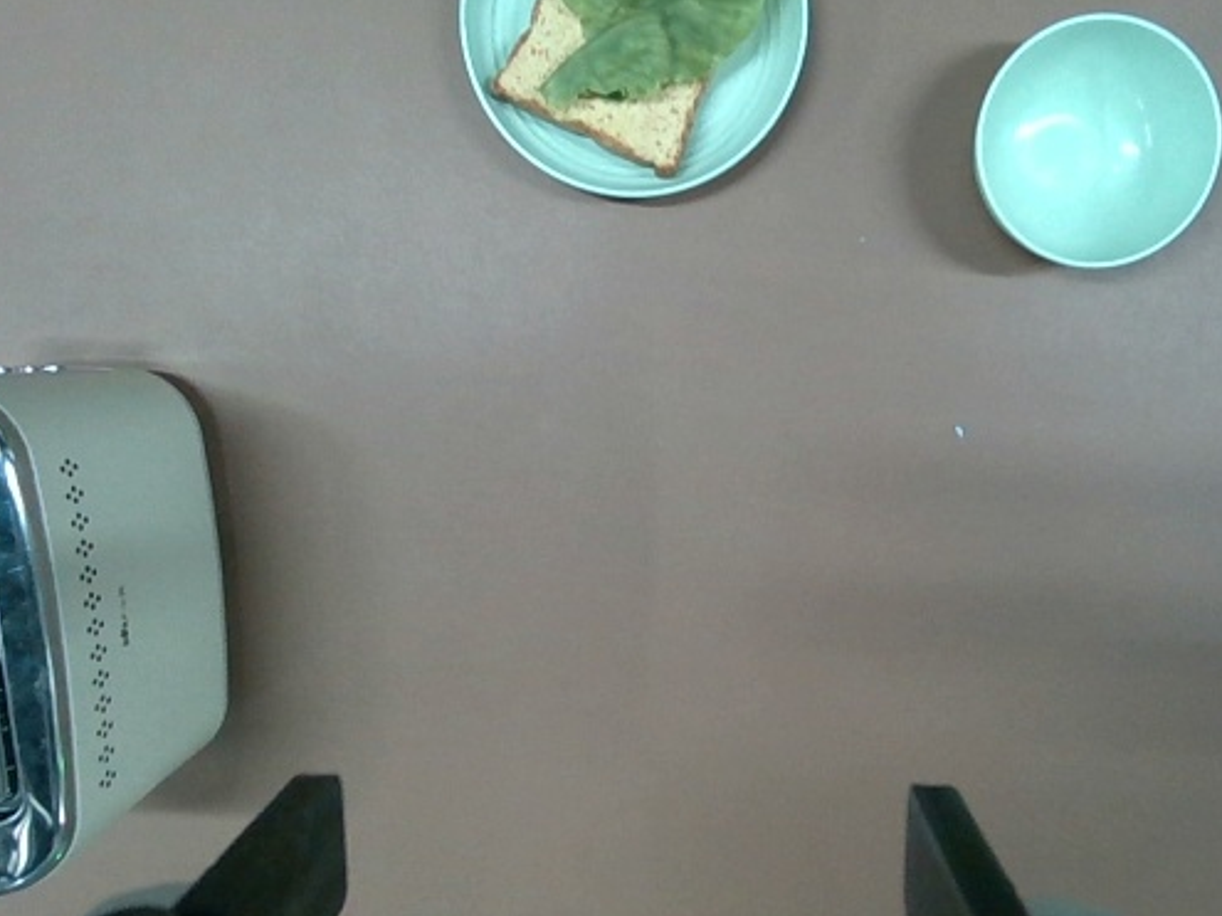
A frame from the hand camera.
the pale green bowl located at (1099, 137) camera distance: 21.8 inches
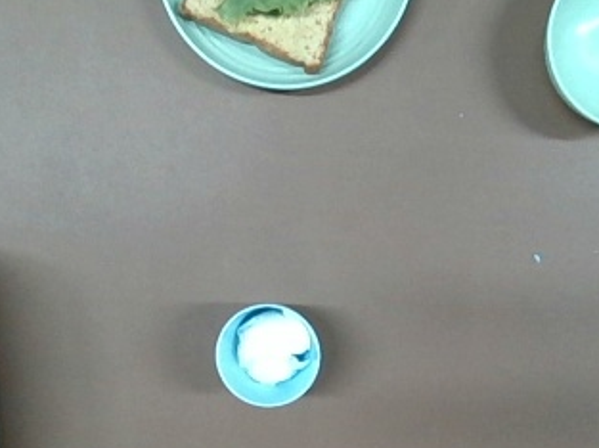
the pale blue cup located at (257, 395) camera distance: 22.1 inches
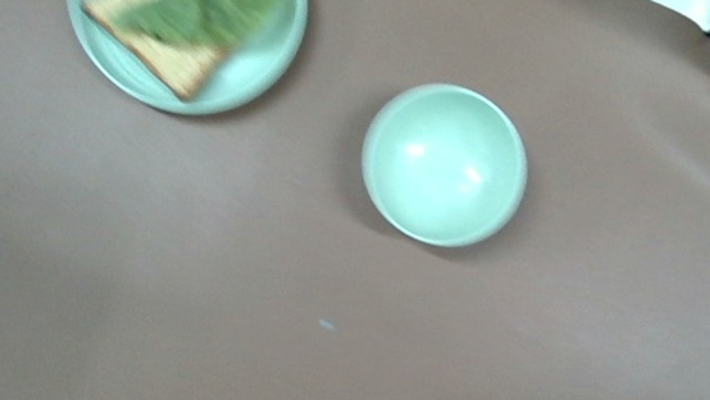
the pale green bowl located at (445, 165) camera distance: 21.2 inches
